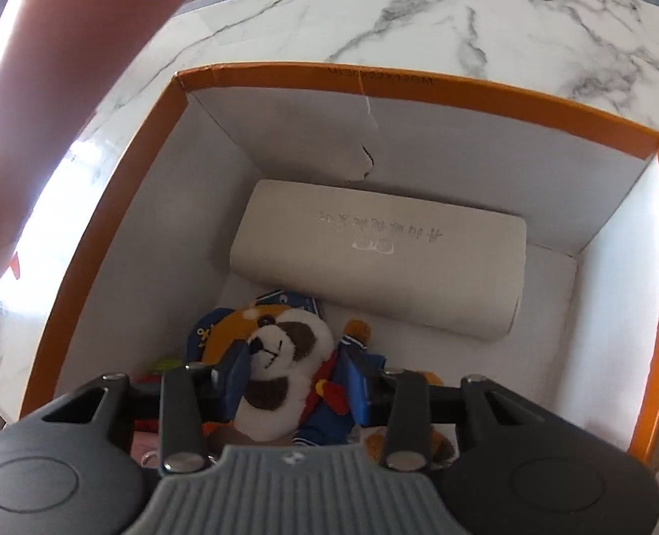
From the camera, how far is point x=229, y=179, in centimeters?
Around 21 centimeters.
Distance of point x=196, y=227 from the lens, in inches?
Around 8 inches.
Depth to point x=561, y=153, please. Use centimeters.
Around 12 centimeters.
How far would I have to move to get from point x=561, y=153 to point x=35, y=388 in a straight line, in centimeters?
Around 24 centimeters.
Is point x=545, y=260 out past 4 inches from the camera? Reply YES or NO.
YES.
